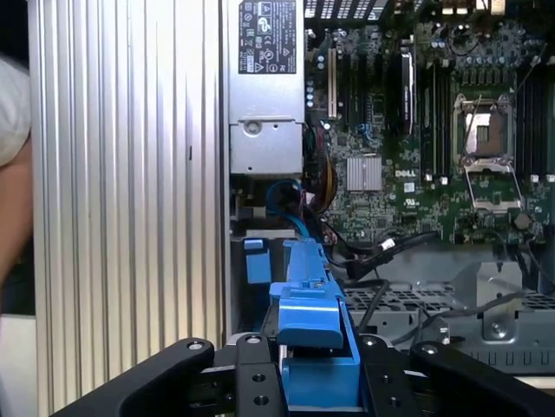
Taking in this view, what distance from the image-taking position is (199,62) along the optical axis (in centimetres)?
46.0

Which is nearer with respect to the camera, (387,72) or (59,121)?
(387,72)

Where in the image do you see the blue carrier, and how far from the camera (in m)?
(307, 317), 0.106 m

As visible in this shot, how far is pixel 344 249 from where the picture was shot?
17.53 inches

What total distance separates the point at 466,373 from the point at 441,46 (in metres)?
0.440

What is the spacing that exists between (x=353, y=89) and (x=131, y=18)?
1.025 ft

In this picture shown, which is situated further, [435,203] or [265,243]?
[435,203]

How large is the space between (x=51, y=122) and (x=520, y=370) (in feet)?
2.138

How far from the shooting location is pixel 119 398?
0.082 m

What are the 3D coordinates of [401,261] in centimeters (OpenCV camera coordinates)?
(16.6, 6.6, 45.8)

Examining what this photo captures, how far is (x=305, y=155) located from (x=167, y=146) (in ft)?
0.621

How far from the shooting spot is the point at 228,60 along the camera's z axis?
0.294m

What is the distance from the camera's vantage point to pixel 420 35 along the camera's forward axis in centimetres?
42.3

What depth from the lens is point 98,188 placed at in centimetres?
46.6

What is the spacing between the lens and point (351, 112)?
1.433ft

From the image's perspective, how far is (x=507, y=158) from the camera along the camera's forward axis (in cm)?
43.5

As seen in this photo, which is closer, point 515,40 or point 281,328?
point 281,328

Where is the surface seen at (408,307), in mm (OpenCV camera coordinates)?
(146, 107, 383)
